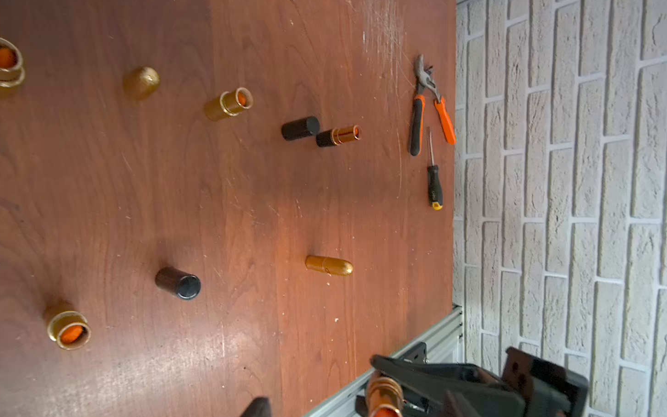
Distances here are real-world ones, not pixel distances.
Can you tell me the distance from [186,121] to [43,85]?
3.69 inches

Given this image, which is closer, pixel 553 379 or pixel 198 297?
pixel 553 379

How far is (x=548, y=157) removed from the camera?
63.9 centimetres

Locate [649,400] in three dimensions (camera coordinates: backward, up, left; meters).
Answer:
(-0.512, -0.341, -0.602)

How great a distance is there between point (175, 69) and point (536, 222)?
713 mm

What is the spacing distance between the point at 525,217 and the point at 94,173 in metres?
0.752

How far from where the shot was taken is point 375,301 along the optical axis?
518 millimetres

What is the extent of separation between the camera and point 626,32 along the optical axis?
0.554 m

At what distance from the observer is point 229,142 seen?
1.104 feet

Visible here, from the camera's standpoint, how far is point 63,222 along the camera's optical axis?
246 mm

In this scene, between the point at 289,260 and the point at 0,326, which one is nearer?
the point at 0,326

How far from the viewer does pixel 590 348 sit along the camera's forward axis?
0.579 meters

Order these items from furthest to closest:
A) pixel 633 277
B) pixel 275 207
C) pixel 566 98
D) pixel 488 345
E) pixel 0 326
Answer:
pixel 488 345
pixel 566 98
pixel 633 277
pixel 275 207
pixel 0 326

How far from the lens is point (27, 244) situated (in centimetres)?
23.3

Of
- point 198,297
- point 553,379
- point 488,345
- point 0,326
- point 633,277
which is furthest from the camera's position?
point 488,345

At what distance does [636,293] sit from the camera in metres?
0.531

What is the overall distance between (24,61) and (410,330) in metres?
0.614

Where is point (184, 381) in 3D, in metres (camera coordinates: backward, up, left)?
(-0.303, -0.158, 0.143)

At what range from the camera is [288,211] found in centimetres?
38.9

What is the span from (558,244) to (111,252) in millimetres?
761

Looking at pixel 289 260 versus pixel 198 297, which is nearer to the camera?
pixel 198 297

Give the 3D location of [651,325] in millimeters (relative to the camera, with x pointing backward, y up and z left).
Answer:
(-516, -205, -600)

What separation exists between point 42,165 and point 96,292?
9.4 centimetres
